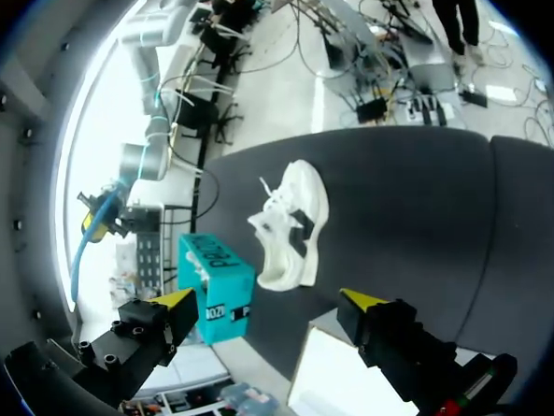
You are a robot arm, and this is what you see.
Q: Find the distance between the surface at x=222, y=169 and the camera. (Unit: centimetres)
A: 84.5 centimetres
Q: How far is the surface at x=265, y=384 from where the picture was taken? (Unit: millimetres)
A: 1602 millimetres
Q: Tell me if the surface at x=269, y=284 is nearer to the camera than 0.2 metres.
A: No
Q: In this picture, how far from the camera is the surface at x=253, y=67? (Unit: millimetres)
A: 2338 millimetres
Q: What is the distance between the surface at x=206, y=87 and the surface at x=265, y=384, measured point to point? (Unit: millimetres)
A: 4541 millimetres
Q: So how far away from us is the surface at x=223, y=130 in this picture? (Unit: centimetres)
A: 272.1 centimetres
